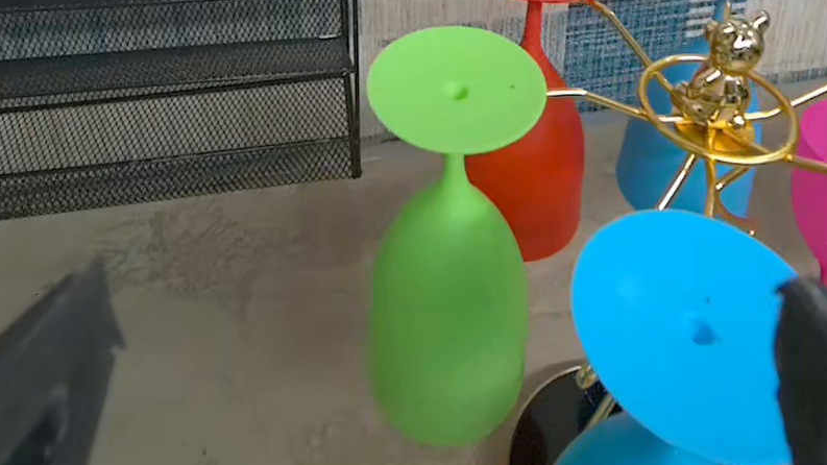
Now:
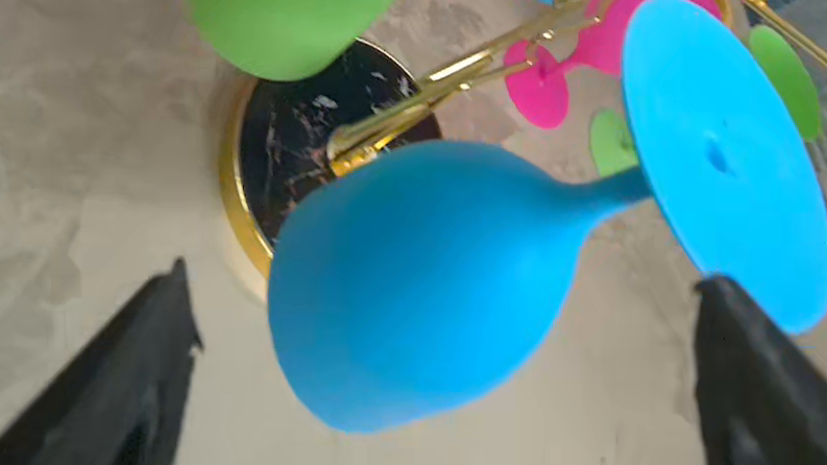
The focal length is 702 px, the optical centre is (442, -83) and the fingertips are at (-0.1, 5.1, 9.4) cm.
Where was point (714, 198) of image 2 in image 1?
[693, 378]
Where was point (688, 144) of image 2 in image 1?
[667, 339]
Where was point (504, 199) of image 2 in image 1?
out of view
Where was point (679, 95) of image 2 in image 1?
[637, 305]
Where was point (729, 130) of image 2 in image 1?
[711, 304]
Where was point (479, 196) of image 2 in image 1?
out of view
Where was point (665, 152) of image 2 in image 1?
[630, 359]
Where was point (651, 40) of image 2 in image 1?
[601, 267]
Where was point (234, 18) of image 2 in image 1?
[406, 400]
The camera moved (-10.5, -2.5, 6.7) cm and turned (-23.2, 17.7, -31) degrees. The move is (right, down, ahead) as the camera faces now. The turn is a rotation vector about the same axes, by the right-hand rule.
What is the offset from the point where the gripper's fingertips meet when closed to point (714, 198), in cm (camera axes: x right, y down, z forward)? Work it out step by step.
Same point in image 1: (693, 378)
Lens distortion: small
Without the rotation = (693, 378) rotated by (23.2, -17.7, 31) degrees = (297, 45)
Parallax in x = 297 − 714 = -417 px
Pixels from centre = 297 − 442 = -145 px
Depth = (focal length × move right − pixels from centre × move ahead) ÷ parallax = (702 × (-10.5) − (-145) × 6.7) ÷ (-417) = (-7371 − (-971.5)) ÷ (-417) = -6399.5 ÷ (-417) = 15.3 cm
Right of the camera ≈ 6.0 cm
Down from the camera ≈ 5.8 cm
Offset = (right, down, depth) − fingertips = (6.0, 5.8, 15.3) − (-0.1, 5.1, 9.4) = (6.1, 0.7, 5.9) cm
Is that point where the fingertips would close? no
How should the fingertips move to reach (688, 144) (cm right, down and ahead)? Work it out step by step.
Same point in image 1: (667, 339)
Lens distortion: small
Without the rotation = (667, 339) rotated by (23.2, -17.7, 31) degrees = (294, 13)
Parallax in x = 294 − 688 = -394 px
Pixels from centre = 294 − 442 = -148 px
Depth = (focal length × move right − pixels from centre × move ahead) ÷ parallax = (702 × (-10.5) − (-148) × 6.7) ÷ (-394) = (-7371 − (-991.6)) ÷ (-394) = -6379.4 ÷ (-394) = 16.2 cm
Right of the camera ≈ 5.7 cm
Down from the camera ≈ 4.9 cm
Offset = (right, down, depth) − fingertips = (5.7, 4.9, 16.2) − (-0.1, 5.1, 9.4) = (5.8, -0.2, 6.8) cm
Is that point where the fingertips would close? no
